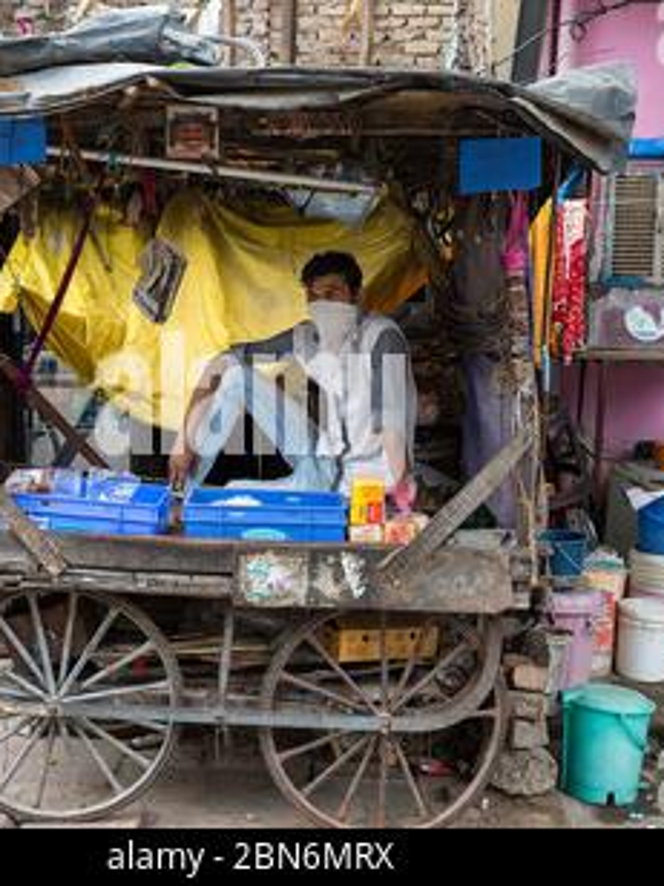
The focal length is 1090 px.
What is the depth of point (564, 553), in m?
6.227
